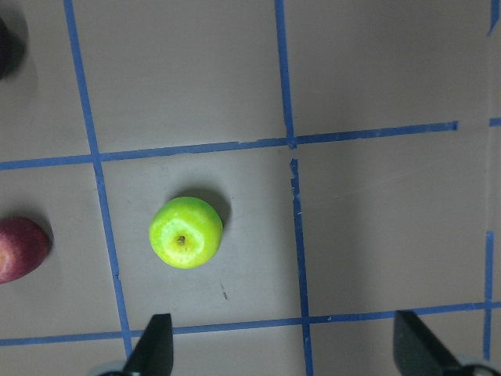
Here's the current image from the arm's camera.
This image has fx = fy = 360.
The lime green apple at pixel (186, 226) has a width of 8 centimetres.
The maroon apple at pixel (25, 244) is at a depth of 42 centimetres.
